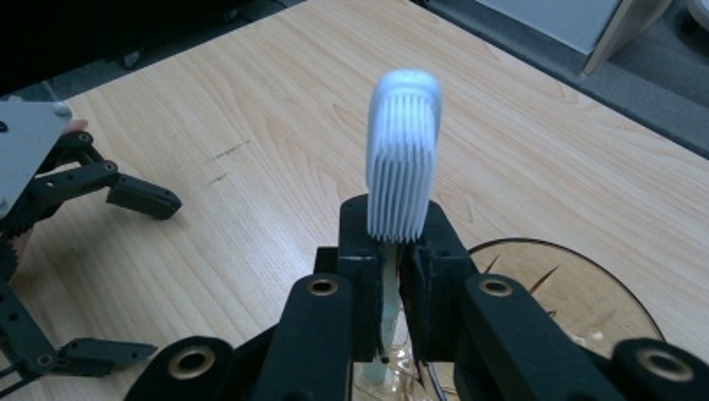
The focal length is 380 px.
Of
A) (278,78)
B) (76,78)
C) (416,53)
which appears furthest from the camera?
(76,78)

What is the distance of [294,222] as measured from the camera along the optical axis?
26.5cm

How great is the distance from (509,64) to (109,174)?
353 mm

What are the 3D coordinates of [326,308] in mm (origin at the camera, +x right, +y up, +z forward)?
(-5, -18, 65)

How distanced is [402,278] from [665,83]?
1725 mm

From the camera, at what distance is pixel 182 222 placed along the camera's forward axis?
0.264 metres

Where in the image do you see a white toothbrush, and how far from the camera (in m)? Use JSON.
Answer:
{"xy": [405, 164], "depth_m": 0.074}

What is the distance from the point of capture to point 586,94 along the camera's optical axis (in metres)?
1.335

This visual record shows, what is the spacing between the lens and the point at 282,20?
41.8 centimetres

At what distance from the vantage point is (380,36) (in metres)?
0.400

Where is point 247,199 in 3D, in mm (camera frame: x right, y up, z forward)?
(-77, 1, 276)

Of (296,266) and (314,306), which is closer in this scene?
(314,306)

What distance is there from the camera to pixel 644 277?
0.800 feet

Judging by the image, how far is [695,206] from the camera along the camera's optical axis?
27.7 cm

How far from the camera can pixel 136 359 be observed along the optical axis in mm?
191

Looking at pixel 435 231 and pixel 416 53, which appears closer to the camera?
pixel 435 231

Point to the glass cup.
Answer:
[590, 296]

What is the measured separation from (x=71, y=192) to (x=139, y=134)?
11.3cm

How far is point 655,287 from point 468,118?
17.9 centimetres
